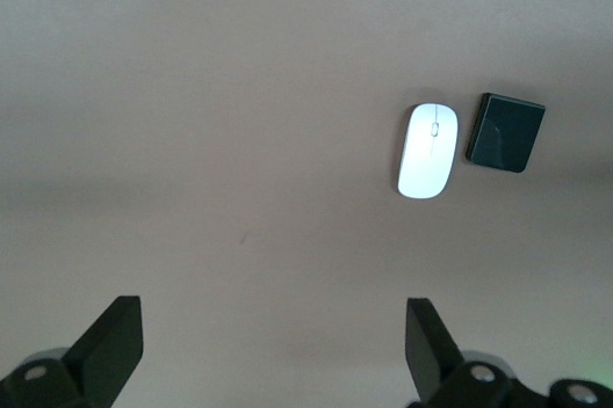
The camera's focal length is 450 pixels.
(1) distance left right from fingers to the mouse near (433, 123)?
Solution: Right 15.6 cm.
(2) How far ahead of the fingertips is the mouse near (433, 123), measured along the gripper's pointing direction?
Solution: About 34.2 cm.
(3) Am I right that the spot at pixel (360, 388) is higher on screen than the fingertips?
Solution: No.
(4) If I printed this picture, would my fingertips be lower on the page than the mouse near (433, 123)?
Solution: Yes.
